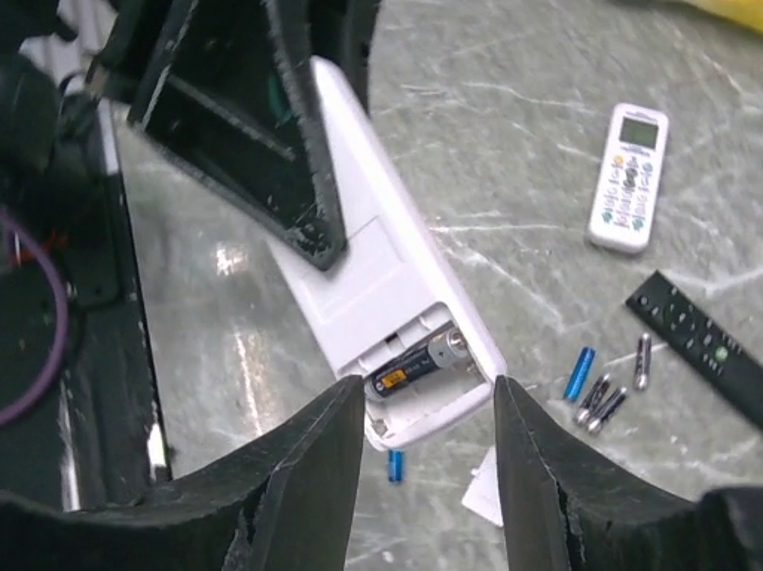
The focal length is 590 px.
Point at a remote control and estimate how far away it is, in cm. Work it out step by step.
Position in the image: (744, 382)
Edge pixels: (700, 372), (732, 338)
Span in the image = √((732 - 700)² + (372 - 338)²) = 47 px
Physical span ≈ 3.7 cm
Distance = focal length · physical span / span in the image = 590 · 3.7 / 47 = 46.4 cm
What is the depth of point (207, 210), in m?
0.481
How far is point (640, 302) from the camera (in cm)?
45.6
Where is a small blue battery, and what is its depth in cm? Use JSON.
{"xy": [576, 382], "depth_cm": 43.9}
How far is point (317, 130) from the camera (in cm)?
18.8
